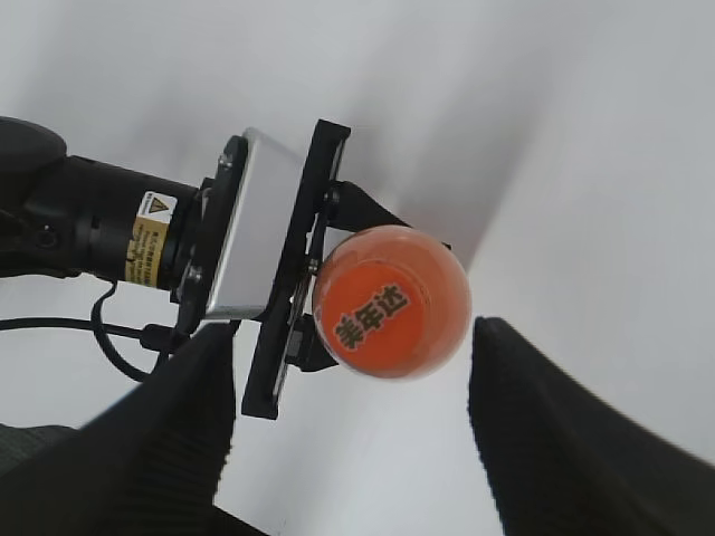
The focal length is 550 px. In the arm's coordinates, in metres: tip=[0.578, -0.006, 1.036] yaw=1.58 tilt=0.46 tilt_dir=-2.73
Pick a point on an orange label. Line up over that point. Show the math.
Orange label: pixel (371, 321)
Where the gripper would land: (372, 339)
Offset right in the picture ≈ 0.000 m
Offset up in the picture ≈ 0.005 m
Picture right, in the arm's axes = (cos(yaw), sin(yaw)) = (cos(1.58), sin(1.58)) = (-0.009, 1.000)
Picture up, in the arm's axes = (-sin(yaw), cos(yaw)) = (-1.000, -0.009)
Move = offset right × picture right + offset up × picture up = 0.000 × (-0.009, 1.000) + 0.005 × (-1.000, -0.009) = (-0.005, 0.000) m
Target = tip + move = (0.578, -0.006) + (-0.005, 0.000) = (0.573, -0.006) m
Distance to move = √((-0.005)² + 0.000²) = 0.005 m
Lined up before moving (within 0.02 m)? 0.005 < 0.02, so yes
